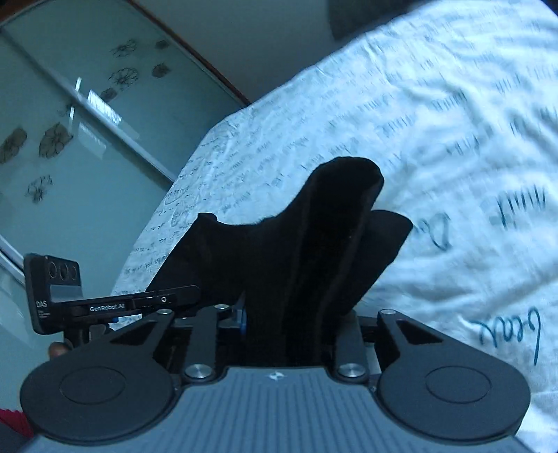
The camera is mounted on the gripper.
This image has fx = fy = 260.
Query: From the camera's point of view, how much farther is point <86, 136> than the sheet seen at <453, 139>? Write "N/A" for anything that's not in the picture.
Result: 33.3 inches
